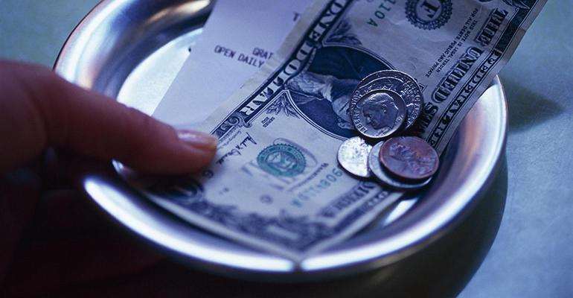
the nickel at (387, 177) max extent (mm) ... 19
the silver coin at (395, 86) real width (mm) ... 23
